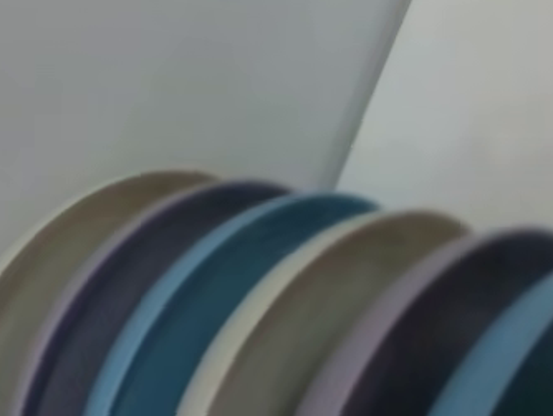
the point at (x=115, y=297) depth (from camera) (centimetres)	33.1
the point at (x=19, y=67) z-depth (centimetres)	36.0
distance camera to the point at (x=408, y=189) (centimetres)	50.5
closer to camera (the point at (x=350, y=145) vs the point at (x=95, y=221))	point at (x=95, y=221)
